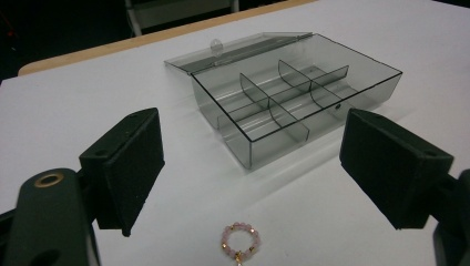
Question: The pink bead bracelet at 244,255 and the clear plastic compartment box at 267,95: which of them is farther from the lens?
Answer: Farther: the clear plastic compartment box

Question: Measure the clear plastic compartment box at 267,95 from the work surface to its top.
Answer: I'd say 1.8 inches.

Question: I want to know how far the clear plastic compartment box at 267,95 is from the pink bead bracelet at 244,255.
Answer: It comes to 6.2 inches.

